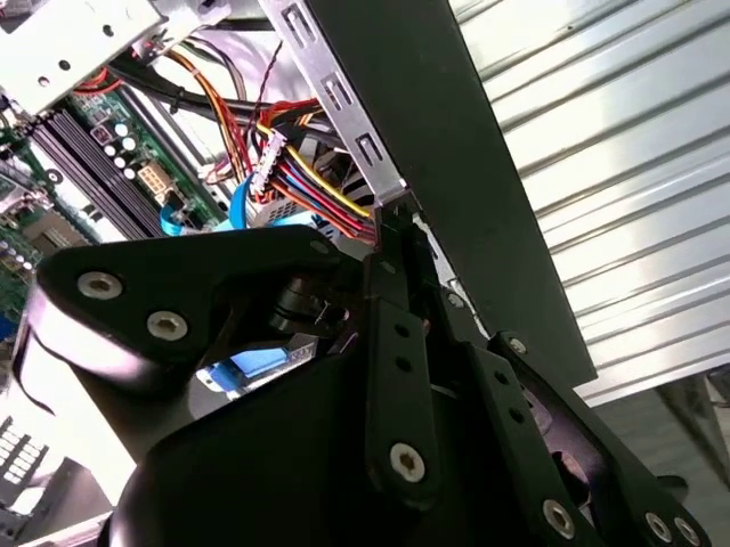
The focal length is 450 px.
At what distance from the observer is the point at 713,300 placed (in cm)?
42.2

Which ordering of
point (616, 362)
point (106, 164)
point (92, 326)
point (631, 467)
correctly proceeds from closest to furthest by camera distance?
1. point (92, 326)
2. point (631, 467)
3. point (106, 164)
4. point (616, 362)

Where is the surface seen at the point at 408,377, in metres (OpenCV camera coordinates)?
(0.008, 0.019, 0.082)

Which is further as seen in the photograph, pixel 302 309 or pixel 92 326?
pixel 302 309

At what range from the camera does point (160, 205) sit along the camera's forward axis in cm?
33.3

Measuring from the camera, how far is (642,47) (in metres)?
0.301

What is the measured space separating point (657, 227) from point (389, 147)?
12.99 inches

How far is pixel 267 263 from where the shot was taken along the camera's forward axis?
0.099 m

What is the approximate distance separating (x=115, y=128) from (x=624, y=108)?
355 millimetres

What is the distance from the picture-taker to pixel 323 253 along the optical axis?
0.114 m

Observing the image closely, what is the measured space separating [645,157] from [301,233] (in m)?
0.336

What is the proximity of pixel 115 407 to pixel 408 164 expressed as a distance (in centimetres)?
11.8

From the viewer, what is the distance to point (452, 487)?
0.072 m

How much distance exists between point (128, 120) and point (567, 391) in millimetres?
311

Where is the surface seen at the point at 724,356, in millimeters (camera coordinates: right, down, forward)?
(371, 87, 458)

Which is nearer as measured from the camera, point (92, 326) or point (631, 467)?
point (92, 326)

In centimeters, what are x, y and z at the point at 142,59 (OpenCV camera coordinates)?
(-11.8, -11.3, 23.8)

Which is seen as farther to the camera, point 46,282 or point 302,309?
point 302,309

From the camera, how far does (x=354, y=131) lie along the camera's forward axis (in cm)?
15.4

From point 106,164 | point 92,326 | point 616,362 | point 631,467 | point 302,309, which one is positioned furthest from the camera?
point 616,362

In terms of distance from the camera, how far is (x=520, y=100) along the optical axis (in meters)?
0.319

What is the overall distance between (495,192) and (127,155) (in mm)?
262

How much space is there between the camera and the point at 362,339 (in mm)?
92
